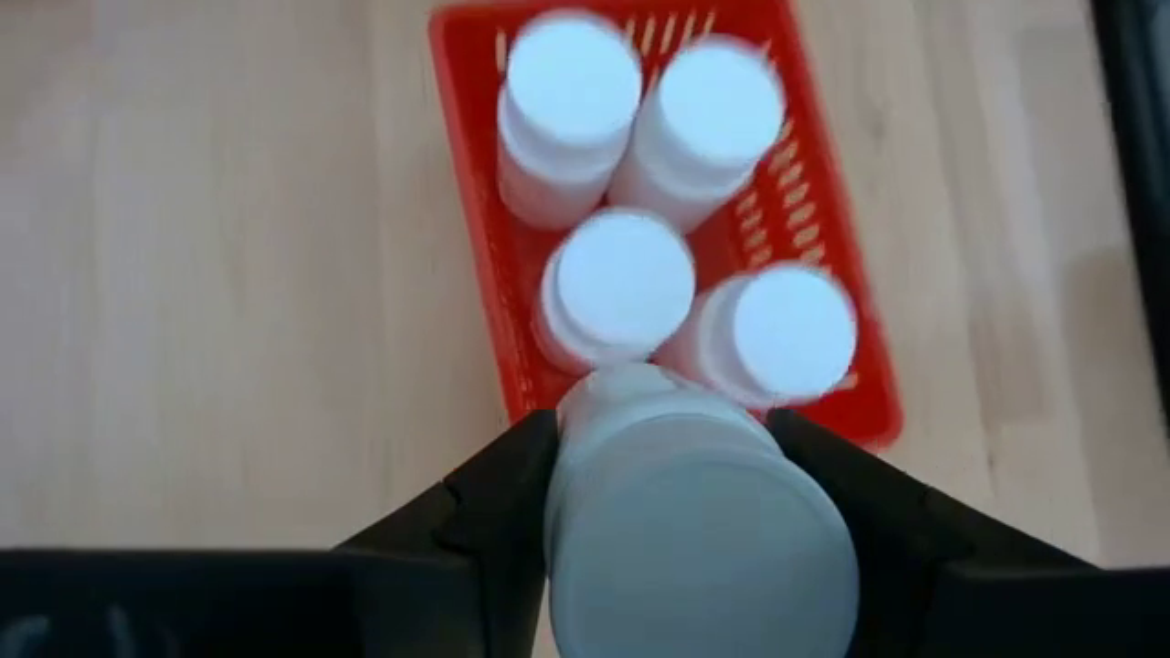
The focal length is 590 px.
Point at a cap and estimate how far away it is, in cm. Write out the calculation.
Position in the image: (624, 286)
Edge pixels: (556, 266), (693, 290)
Apparent size = sqrt((693 - 556)^2 + (290 - 266)^2) = 139 px
Actual size ≈ 3.7 cm
Distance from the camera = focal length * actual size / apparent size = 590 * 3.7 / 139 = 15.7 cm
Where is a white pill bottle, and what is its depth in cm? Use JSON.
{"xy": [701, 556], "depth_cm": 7.2}
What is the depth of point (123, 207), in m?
0.207
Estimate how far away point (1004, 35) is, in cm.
28.7
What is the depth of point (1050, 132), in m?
0.284
